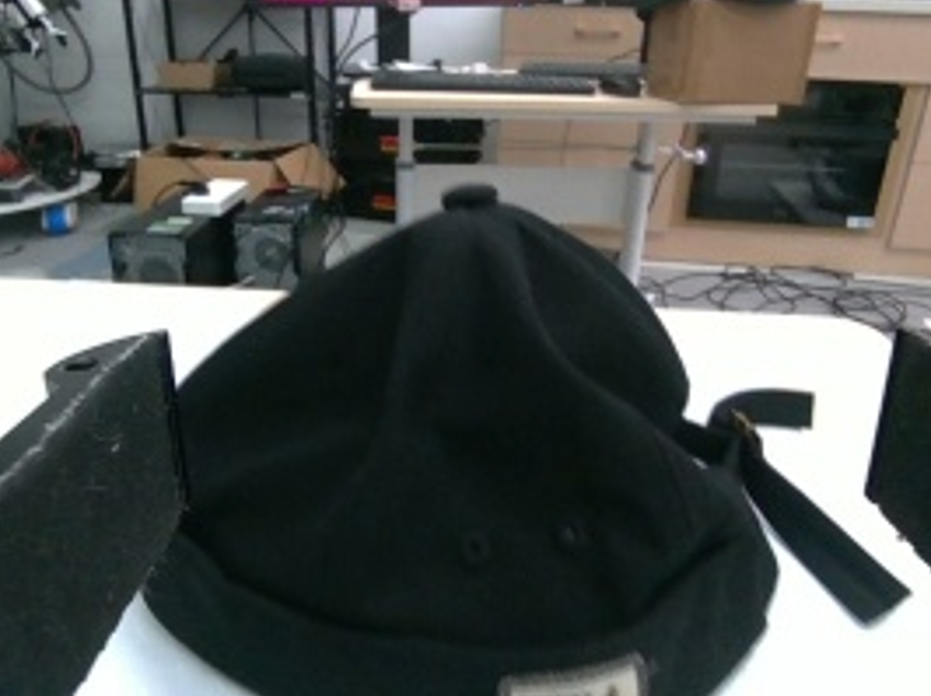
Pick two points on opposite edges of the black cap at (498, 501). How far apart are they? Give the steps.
Actual size ~ 16.1 cm
Opposite edges: (222, 666), (688, 389)
Size in the image = sqrt((688 - 222)**2 + (666 - 389)**2) = 542 px
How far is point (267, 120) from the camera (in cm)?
321.7
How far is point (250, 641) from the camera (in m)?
0.182
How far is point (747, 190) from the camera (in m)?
2.553
